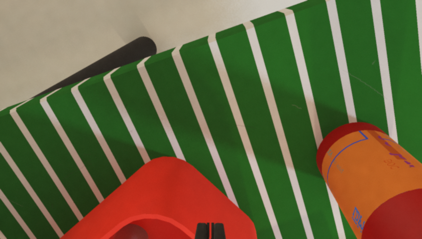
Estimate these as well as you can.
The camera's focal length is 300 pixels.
Operator: Side offset from my fingertips to the bottle?
Robot: 0.093 meters to the right
Operator: Looking down the gripper's axis, how far ahead of the tips is the bottle?
Robot: approximately 0.047 meters
